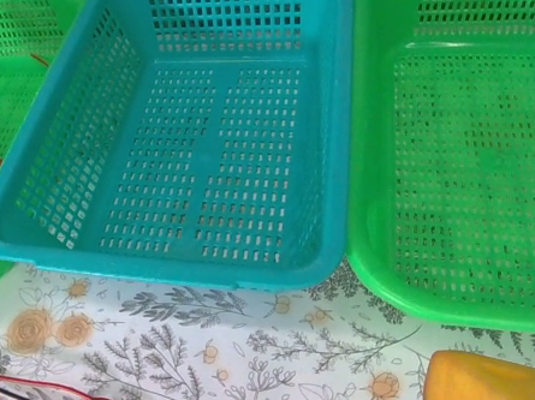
Suppose the right side of the image were blacked out. Would the part of the blue basket located at column 178, row 156 be hidden?
=> no
Should someone behind the camera, looking the same way, grab the green basket located at column 467, row 224 with their right or left hand to avoid reaching across their body?
=> right
